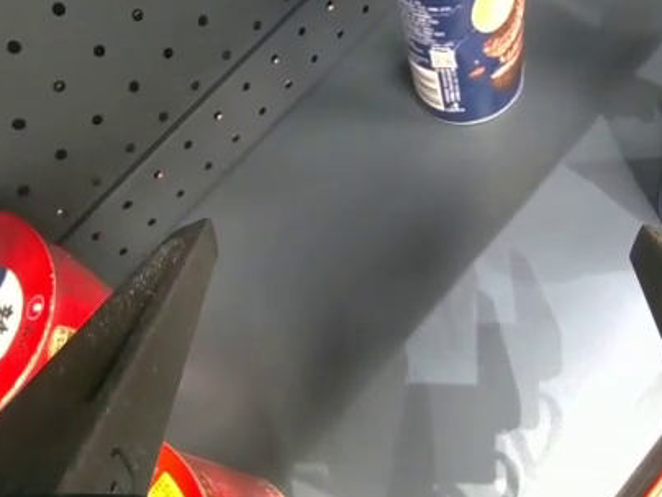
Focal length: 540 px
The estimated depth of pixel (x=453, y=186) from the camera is 31 centimetres.
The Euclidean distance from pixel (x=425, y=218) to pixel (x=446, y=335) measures 7 centimetres.
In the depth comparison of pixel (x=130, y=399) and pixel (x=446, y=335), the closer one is pixel (x=130, y=399).
